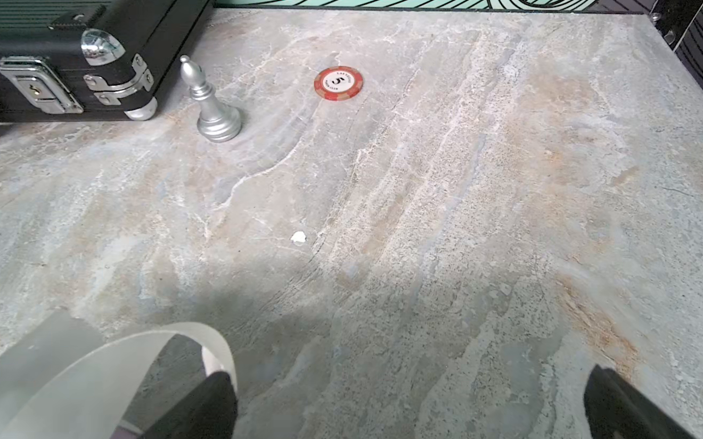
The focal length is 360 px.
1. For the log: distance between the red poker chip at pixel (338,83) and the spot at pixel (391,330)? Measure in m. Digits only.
0.201
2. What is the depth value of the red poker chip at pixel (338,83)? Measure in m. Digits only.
0.306
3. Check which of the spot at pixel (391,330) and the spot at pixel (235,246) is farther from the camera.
spot at pixel (235,246)
